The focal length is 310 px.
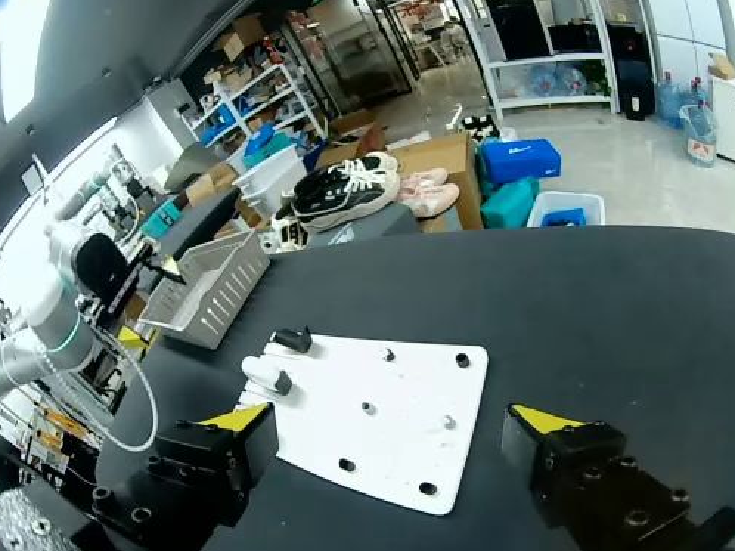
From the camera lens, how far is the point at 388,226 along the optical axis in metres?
0.756

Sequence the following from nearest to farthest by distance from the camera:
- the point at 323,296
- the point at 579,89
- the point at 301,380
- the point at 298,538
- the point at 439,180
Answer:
the point at 298,538 → the point at 301,380 → the point at 323,296 → the point at 439,180 → the point at 579,89

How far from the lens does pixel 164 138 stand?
3.919 m

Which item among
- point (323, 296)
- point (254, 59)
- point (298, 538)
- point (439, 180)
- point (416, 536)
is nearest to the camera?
point (416, 536)

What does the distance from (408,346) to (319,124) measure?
361.1cm

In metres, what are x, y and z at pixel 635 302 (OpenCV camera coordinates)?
(0.266, 0.022, 0.225)

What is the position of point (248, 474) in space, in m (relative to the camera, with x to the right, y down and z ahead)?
(-0.036, 0.057, 0.073)

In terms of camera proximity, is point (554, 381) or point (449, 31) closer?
point (554, 381)

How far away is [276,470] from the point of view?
0.922 ft

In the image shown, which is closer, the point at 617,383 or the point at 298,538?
the point at 617,383

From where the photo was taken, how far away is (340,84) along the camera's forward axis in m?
3.395

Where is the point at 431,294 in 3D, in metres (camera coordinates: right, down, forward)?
(0.076, 0.023, 0.362)

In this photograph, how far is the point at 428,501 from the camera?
0.196 meters

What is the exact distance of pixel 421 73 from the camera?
4807mm

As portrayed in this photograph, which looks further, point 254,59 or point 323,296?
point 254,59

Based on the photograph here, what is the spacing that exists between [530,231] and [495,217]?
83.3cm

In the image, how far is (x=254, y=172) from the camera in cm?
170.3

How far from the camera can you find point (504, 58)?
2078 mm

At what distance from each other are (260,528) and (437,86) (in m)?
5.349

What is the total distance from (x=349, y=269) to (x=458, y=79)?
192.07 inches

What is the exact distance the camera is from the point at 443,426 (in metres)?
0.239

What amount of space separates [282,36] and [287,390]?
3.630m

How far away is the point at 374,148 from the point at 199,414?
2.674 m
